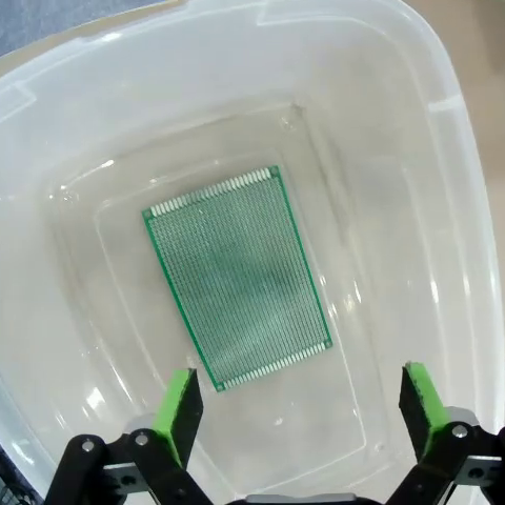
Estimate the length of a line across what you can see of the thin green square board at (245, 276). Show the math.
True span ≈ 8.0 cm
Edges: (176, 302), (305, 255)
Apparent span = √((305 − 176)² + (302 − 255)²) = 137 px
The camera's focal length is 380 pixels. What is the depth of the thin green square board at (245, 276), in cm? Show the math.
Depth = focal length × true span ÷ apparent span = 380 × 8.0 ÷ 137 = 22.2 cm
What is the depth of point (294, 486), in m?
0.262
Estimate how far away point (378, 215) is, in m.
0.233
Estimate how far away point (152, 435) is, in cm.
9.6
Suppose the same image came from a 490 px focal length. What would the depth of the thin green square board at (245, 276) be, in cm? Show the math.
Depth = focal length × true span ÷ apparent span = 490 × 8.0 ÷ 137 = 28.6 cm
